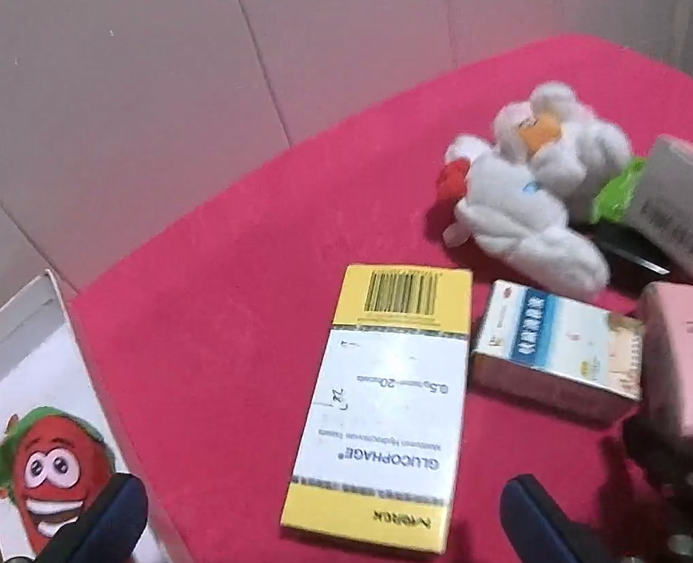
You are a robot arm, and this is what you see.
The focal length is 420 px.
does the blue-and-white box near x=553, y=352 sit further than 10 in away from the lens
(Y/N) N
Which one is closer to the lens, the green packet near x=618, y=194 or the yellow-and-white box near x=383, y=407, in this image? the yellow-and-white box
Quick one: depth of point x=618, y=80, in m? about 0.336 m
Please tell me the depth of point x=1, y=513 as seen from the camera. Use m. about 0.150 m
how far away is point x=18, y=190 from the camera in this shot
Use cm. about 20.1 cm
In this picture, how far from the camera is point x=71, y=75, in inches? about 7.5 in
